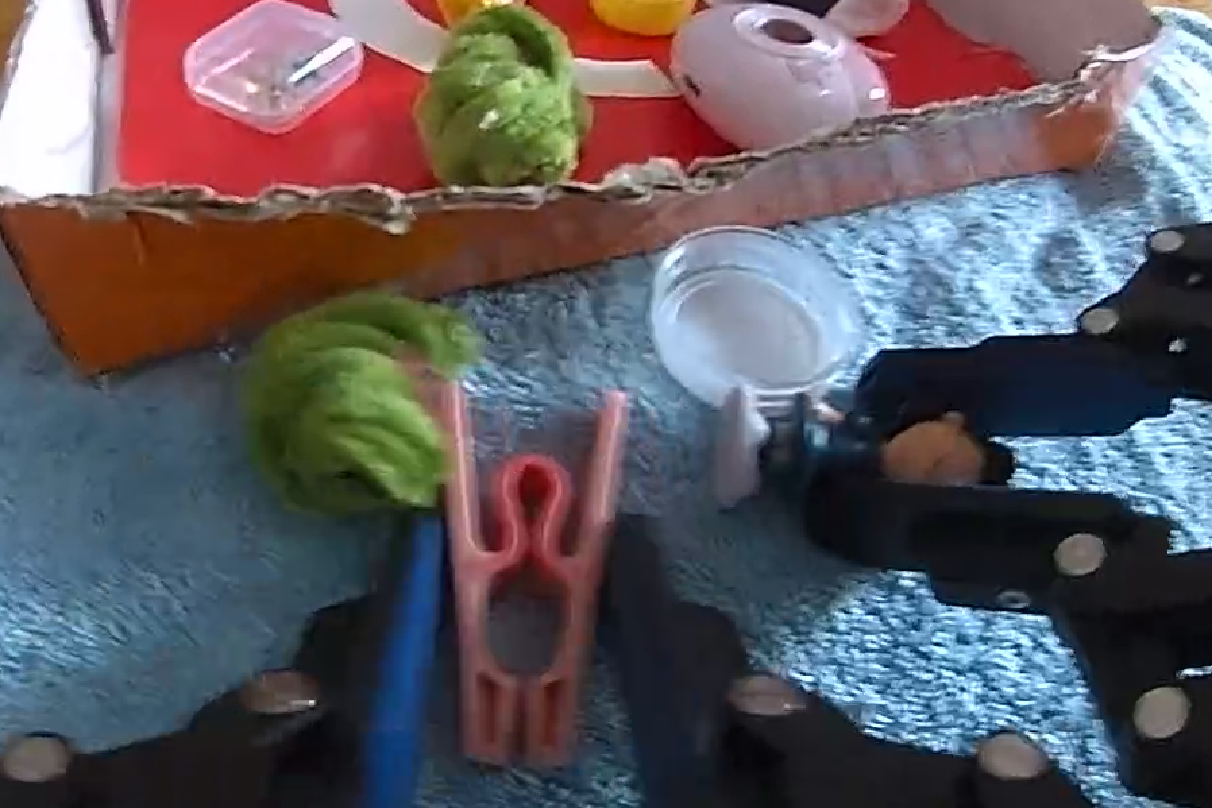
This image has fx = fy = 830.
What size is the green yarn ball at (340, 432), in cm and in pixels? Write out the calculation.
Actual size ≈ 3.4 cm
Edges: (319, 513), (379, 288)
Size in the image = sqrt((379 - 319)^2 + (513 - 288)^2) = 233 px
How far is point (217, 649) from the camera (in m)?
0.109
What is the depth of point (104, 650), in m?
0.106
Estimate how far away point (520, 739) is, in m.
0.106
